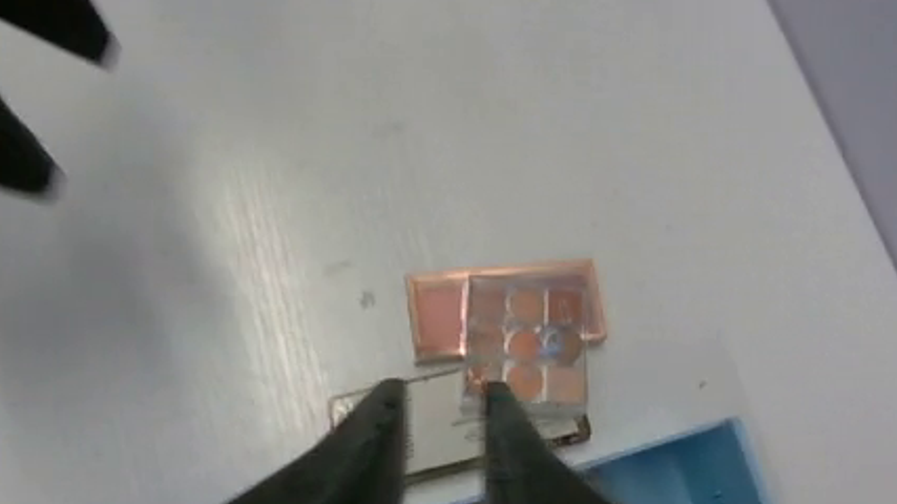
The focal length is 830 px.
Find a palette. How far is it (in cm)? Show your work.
Pixel: (524, 320)
Endpoints: (465, 345), (585, 345)
Apparent size = 585 - 465 = 120 px
Real size ≈ 6.4 cm
Distance from the camera = focal length × real size / apparent size = 830 × 6.4 / 120 = 44.3 cm
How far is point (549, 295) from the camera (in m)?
0.449
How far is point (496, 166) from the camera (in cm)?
48.3
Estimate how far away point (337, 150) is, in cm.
47.3
